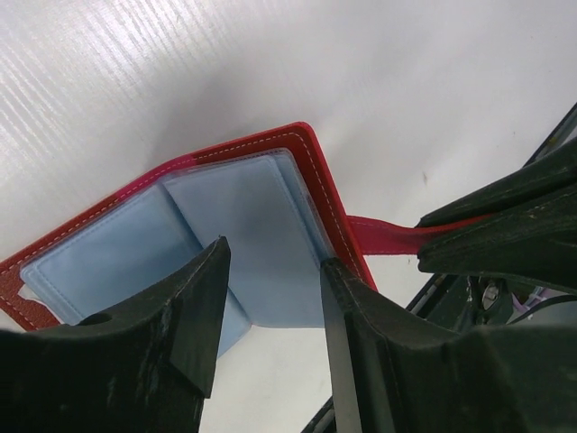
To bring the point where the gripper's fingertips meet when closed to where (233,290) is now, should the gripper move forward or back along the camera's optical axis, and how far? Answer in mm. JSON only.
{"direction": "forward", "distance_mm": 34}

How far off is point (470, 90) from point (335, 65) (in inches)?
5.77

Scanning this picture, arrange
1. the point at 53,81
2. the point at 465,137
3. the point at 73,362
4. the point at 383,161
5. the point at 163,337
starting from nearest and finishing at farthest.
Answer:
the point at 73,362 < the point at 163,337 < the point at 53,81 < the point at 383,161 < the point at 465,137

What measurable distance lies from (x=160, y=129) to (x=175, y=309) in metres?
0.10

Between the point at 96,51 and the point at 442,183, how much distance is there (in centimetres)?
25.5

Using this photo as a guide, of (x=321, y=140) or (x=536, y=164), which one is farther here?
(x=321, y=140)

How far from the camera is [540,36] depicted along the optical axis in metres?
0.33

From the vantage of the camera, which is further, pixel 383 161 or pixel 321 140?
pixel 383 161

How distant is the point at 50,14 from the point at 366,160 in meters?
0.18

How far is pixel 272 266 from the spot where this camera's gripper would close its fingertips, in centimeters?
0.8

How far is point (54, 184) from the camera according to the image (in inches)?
5.46

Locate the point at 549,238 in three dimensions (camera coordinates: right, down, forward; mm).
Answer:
(73, 5, 98)

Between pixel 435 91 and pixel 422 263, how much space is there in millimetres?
191

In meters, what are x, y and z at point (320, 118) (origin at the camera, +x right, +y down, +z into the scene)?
(0.017, -0.060, 0.206)

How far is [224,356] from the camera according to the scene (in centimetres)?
20.0

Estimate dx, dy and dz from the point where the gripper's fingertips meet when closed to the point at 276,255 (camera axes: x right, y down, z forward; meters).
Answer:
(0.000, -0.004, 0.002)

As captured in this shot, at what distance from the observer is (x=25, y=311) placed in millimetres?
140

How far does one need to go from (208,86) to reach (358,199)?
0.12 metres

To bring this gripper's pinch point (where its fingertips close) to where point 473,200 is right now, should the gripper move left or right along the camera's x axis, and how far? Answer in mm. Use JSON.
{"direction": "right", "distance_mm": 62}

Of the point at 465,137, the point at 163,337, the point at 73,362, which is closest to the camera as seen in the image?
the point at 73,362

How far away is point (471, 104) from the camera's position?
0.956 ft

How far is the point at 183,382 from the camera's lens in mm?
88

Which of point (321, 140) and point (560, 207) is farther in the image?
point (321, 140)

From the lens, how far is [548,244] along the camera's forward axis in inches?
3.97

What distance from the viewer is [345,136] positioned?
22.0 centimetres

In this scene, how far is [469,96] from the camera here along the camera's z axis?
0.944 ft

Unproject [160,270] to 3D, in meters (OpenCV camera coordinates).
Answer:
(-0.060, 0.023, 0.162)
